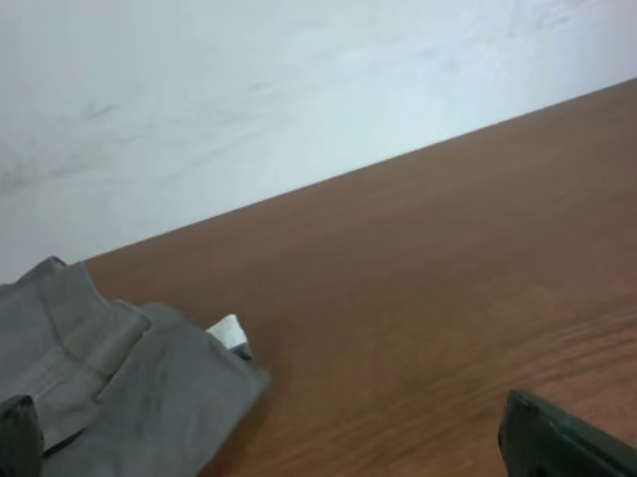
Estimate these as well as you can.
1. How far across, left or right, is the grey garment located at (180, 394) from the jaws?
left: 5.6 centimetres
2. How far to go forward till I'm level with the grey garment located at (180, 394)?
about 14.5 centimetres
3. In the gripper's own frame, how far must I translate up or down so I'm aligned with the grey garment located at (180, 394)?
down: 12.9 centimetres
